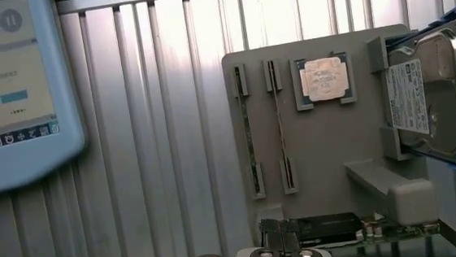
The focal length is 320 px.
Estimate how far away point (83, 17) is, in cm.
36.4
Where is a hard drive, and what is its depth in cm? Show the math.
Location: (443, 111)
Endpoints: (434, 26), (450, 162)
Span in pixels = sqrt((450 - 434)^2 + (162 - 26)^2) = 137 px
Real span: about 10.2 cm
Depth = focal length * real span / span in pixels = 320 * 10.2 / 137 = 23.8 cm
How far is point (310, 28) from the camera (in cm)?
35.6
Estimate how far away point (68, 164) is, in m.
0.37
